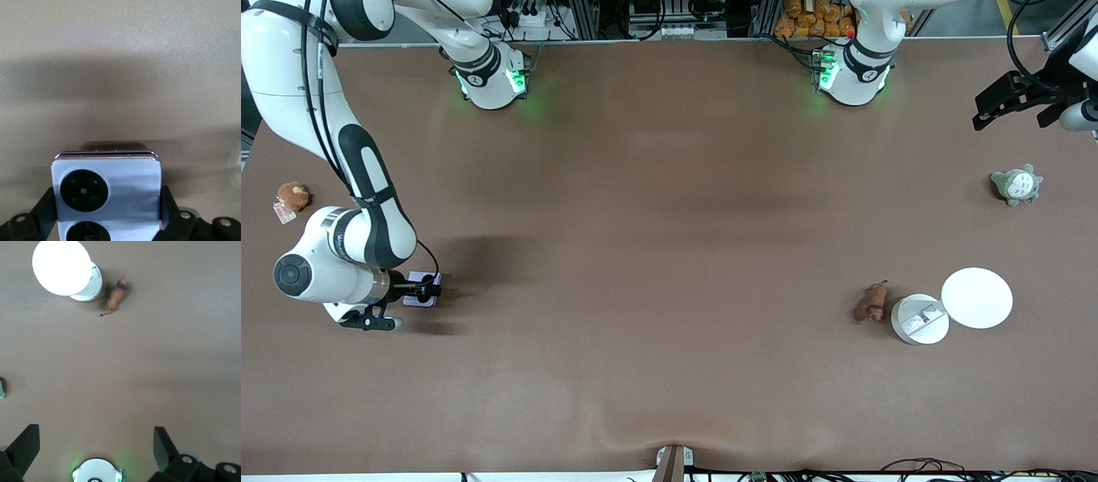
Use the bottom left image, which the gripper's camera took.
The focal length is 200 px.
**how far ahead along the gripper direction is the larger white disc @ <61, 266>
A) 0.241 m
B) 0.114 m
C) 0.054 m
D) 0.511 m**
A

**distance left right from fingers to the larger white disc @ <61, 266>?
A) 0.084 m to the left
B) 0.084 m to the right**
A

